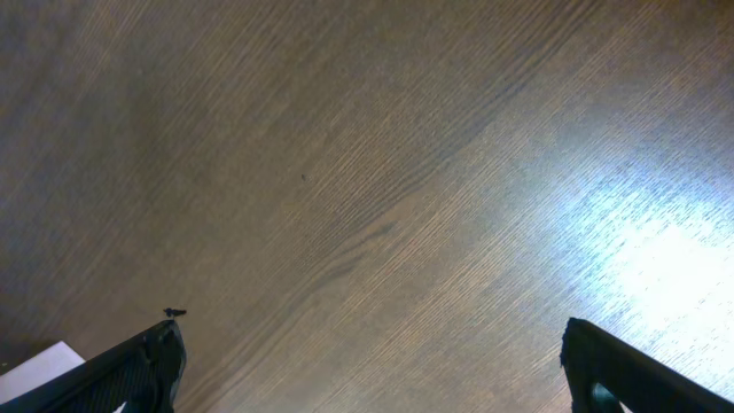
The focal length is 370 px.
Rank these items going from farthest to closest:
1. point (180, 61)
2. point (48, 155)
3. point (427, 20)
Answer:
point (48, 155) → point (180, 61) → point (427, 20)

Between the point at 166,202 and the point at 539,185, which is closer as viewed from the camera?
the point at 539,185

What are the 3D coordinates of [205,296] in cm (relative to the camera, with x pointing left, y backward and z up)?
(14.8, -34.8, -8.6)

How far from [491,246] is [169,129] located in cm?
29.9

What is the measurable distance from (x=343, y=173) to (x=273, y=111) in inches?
3.12

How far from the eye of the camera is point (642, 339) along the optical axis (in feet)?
1.056

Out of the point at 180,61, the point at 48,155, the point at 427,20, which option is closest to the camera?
the point at 427,20

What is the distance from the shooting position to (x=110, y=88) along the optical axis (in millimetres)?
324

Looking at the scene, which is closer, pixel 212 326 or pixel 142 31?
pixel 142 31

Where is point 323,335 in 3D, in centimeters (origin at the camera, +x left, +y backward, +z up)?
(3.7, -34.5, -12.1)

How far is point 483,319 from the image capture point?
0.330m

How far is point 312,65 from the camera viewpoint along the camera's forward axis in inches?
12.11

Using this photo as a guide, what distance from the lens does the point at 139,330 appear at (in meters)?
0.359

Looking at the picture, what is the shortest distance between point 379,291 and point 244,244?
128 mm

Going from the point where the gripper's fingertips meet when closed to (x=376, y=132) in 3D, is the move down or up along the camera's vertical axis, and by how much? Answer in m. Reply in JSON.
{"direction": "up", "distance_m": 0.096}

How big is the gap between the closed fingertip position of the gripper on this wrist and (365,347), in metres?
0.266

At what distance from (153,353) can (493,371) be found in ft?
1.070

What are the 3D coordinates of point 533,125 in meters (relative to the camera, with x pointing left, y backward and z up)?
(-0.138, -0.301, 0.065)

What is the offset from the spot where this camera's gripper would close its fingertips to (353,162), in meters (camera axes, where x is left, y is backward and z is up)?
(0.008, -0.223, 0.071)

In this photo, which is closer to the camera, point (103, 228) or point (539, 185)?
point (539, 185)

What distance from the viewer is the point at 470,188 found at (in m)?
0.313

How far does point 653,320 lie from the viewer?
0.319 meters

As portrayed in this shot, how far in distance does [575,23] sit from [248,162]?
0.944 ft

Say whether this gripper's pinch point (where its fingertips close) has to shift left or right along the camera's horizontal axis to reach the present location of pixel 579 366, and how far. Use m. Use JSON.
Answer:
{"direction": "right", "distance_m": 0.051}

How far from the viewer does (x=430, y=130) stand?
0.308m

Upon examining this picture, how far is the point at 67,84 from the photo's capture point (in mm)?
326

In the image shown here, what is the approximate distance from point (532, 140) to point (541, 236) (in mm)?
82
